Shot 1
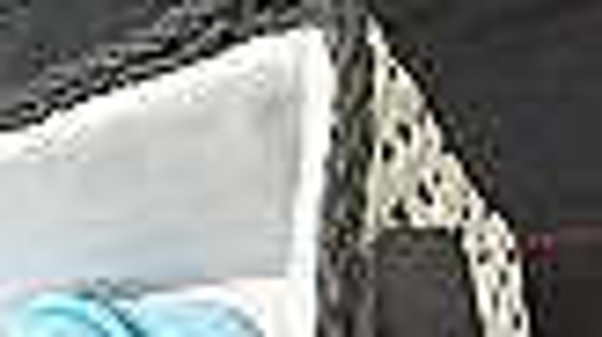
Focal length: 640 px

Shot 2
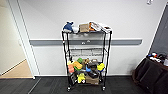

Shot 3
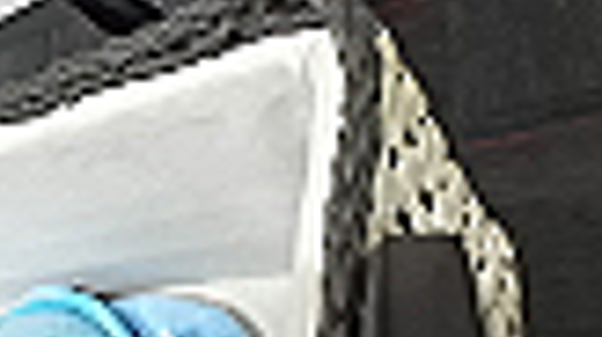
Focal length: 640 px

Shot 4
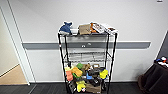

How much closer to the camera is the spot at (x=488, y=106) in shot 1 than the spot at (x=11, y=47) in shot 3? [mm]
755
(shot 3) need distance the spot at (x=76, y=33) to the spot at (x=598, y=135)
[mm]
1234
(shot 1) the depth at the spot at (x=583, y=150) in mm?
910
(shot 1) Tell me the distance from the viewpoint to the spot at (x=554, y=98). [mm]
960
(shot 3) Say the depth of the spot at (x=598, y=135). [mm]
892
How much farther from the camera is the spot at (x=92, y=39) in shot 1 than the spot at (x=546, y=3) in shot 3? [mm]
616
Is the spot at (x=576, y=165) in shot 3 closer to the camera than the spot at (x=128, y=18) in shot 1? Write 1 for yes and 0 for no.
1
